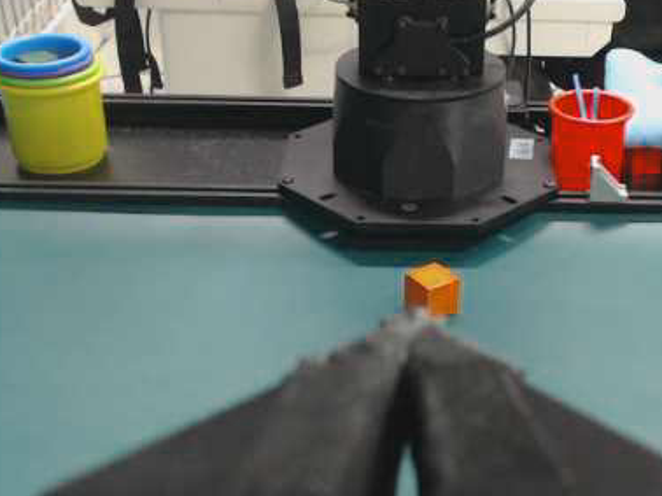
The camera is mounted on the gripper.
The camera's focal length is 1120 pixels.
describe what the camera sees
A dark gripper points at a small orange cube on a teal surface, with a black robot base behind it and colourful cups on a black ledge.
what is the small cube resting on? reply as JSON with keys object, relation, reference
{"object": "cube", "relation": "on", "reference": "teal table"}
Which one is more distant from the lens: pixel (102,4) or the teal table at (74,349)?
pixel (102,4)
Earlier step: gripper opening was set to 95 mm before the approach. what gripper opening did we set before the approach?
The gripper opening was set to 95 mm.
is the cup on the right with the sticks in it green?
No, it's red.
